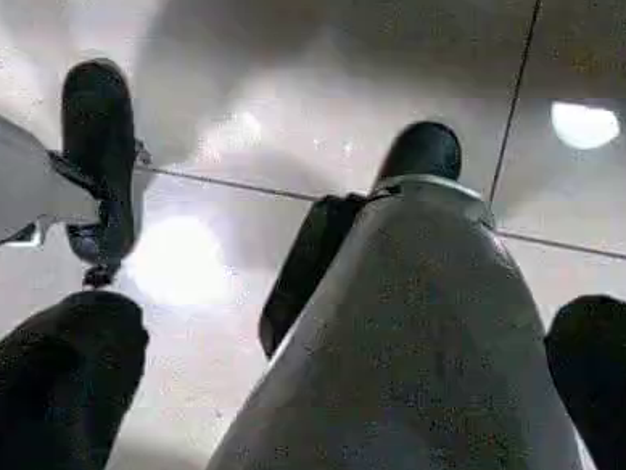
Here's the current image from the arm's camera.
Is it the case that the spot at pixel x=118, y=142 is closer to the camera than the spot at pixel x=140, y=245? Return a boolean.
True

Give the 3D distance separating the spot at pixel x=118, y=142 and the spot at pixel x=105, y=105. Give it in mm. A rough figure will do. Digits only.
31

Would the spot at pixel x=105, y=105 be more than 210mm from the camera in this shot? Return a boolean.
True

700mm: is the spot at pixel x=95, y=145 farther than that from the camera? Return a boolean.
False

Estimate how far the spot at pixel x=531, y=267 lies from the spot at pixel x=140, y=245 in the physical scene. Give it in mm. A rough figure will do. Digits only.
358

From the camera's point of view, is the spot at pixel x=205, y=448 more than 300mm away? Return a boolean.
True

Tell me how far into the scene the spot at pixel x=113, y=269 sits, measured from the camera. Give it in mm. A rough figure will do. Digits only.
573

